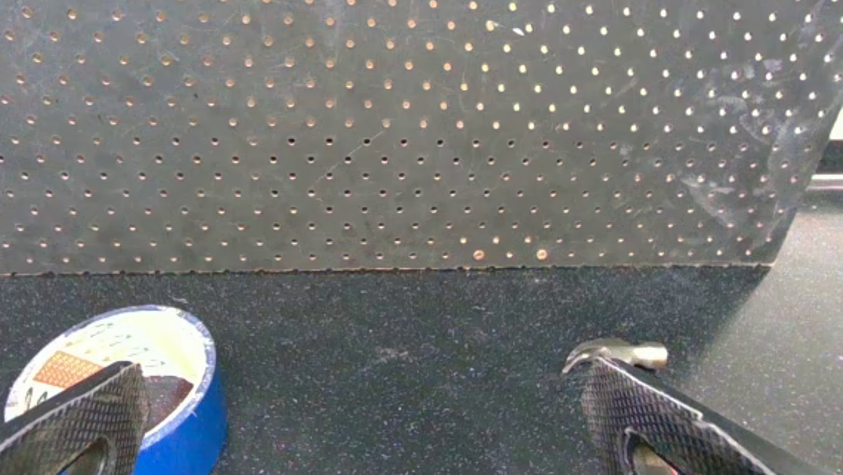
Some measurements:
how far left or right do the fingers have to go to be in line with the tape at x=154, y=335
(in cm) Positive means left.
+11.8
How far ahead of the fingertips is the tape at x=154, y=335, measured along the gripper's pointing direction (cm)?
12.6
the depth at the pegboard at x=358, y=108 (cm)?
32.0
Quick one: lateral offset from the jaws to the pegboard at x=358, y=108 (cm)? Count left as positive.
+1.1
